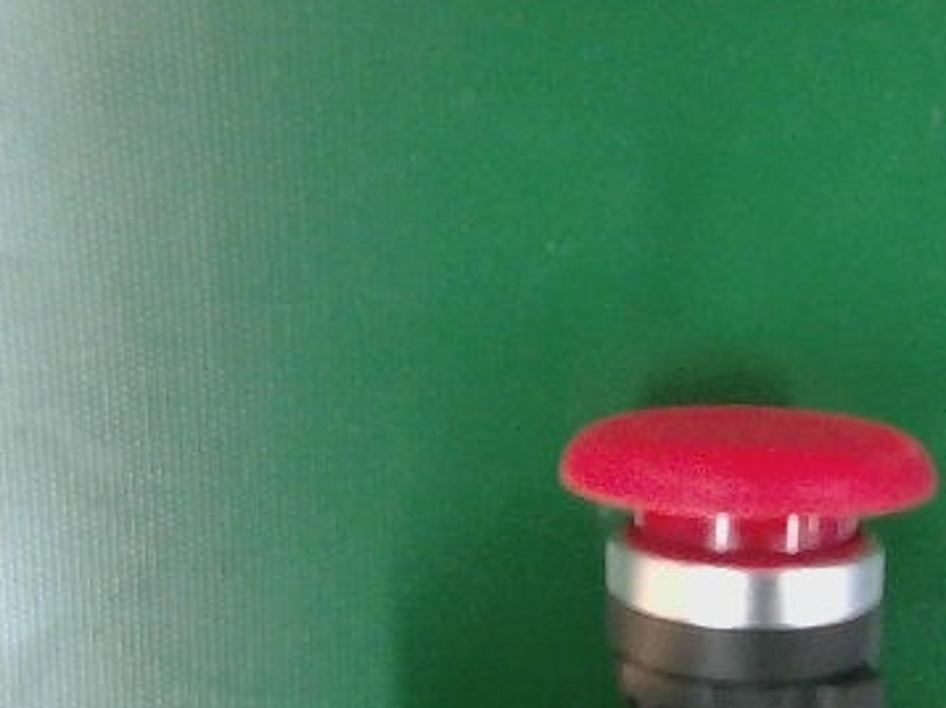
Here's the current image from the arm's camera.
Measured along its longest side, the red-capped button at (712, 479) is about 41 mm.
